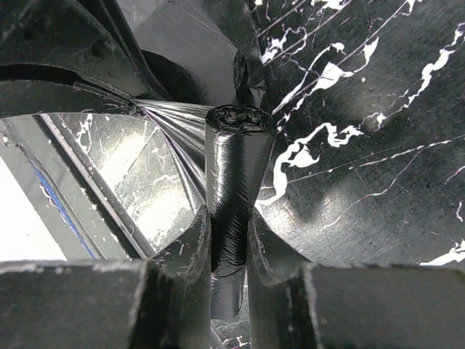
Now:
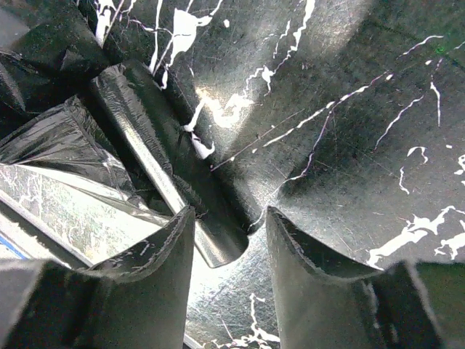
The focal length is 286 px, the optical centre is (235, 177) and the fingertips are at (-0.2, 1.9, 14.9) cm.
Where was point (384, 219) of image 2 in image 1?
[438, 238]
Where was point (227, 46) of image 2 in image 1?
[358, 93]
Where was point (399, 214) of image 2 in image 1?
[451, 237]
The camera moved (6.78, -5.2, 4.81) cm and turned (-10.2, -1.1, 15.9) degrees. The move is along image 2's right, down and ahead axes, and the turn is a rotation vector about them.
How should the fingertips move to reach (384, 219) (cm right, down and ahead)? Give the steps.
Match in image 1: (438, 238)
Lens distortion: small
Without the rotation = (438, 238) rotated by (10.2, 1.1, -15.9) degrees = (447, 129)
Shift in y = 129 - 219 = -90 px
Pixels from centre = 129 - 177 = -48 px
Depth = (focal length * move down - pixels from centre * move ahead) / shift = (286 * (-5.2) - (-48) * 4.81) / (-90) = (-1487.2 - (-230.88)) / (-90) = -1256.32 / (-90) = 14.0 cm
Right of the camera = (x - centre x) * depth / focal length = (384 - 235) * 14.0 / 286 = 7.3 cm
Down from the camera = (y - centre y) * depth / focal length = (219 - 177) * 14.0 / 286 = 2.1 cm
From the fingertips = (right, down, depth) - fingertips = (7.3, 2.1, 14.0) - (-0.2, 1.9, 14.9) = (7.5, 0.2, -0.9) cm
Between the fingers? no
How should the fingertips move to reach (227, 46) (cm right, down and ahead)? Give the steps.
Match in image 1: (358, 93)
Lens distortion: small
Without the rotation = (358, 93) rotated by (10.2, 1.1, -15.9) degrees = (337, -2)
Shift in x = 337 - 227 = 110 px
Pixels from centre = 337 - 235 = 102 px
Depth = (focal length * move right - pixels from centre * move ahead) / shift = (286 * 6.78 - 102 * 4.81) / 110 = (1939.08 - 490.62) / 110 = 1448.46 / 110 = 13.2 cm
Right of the camera = (x - centre x) * depth / focal length = (227 - 235) * 13.2 / 286 = -0.4 cm
Down from the camera = (y - centre y) * depth / focal length = (46 - 177) * 13.2 / 286 = -6.0 cm
From the fingertips = (right, down, depth) - fingertips = (-0.4, -6.0, 13.2) - (-0.2, 1.9, 14.9) = (-0.2, -7.9, -1.7) cm
Between the fingers? no
